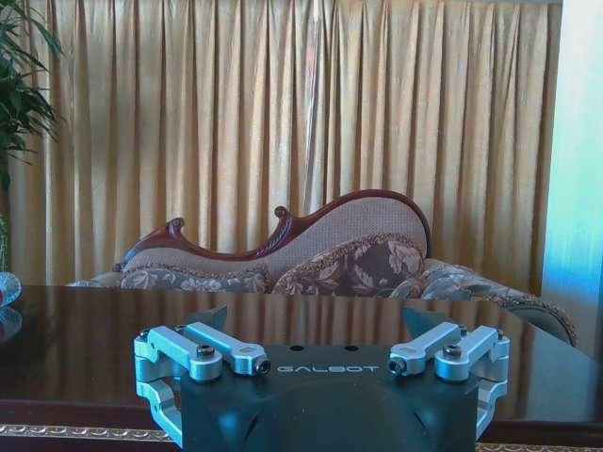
The range offset of the spot at [529, 69] beyond the spot at [379, 198] is 1.7 ft.
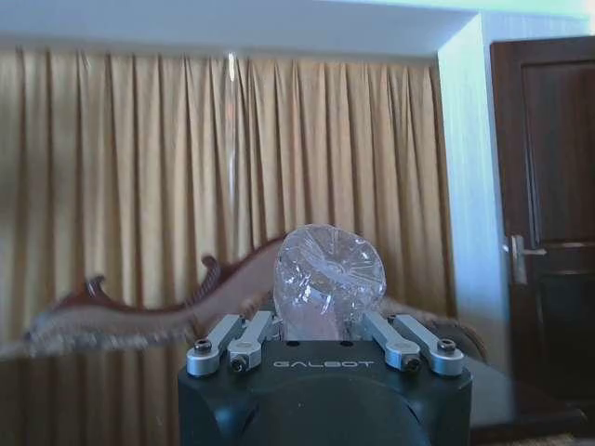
The range offset of the spot at [191, 52] beyond the spot at [528, 300] is 2.1 ft.
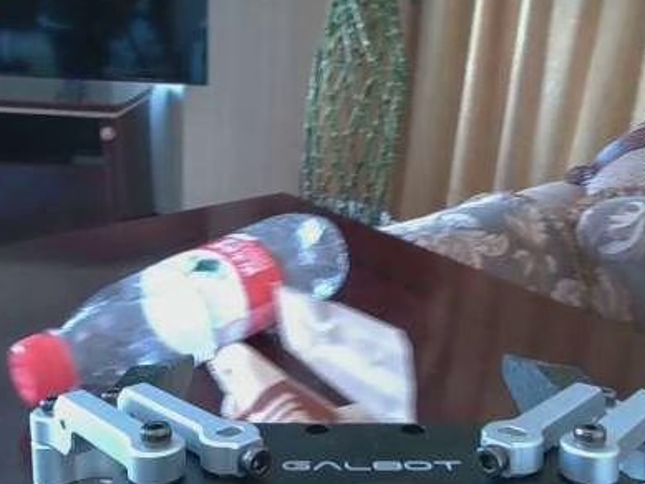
The range offset of the spot at [251, 55] beyond the spot at [105, 60] is 1.7 ft.
